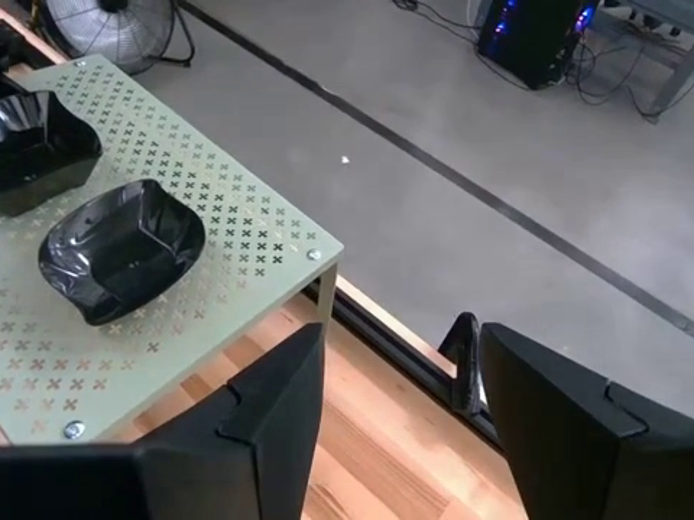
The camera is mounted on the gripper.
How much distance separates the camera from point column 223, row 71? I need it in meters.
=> Close to 2.259 m.
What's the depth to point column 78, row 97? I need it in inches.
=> It's roughly 15.7 in from the lens.
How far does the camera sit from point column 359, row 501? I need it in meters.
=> About 0.359 m from the camera.
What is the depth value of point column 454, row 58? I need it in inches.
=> The depth is 105.2 in.
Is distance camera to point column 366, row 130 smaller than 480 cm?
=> yes
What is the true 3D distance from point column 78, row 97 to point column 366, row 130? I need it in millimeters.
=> approx 1800 mm
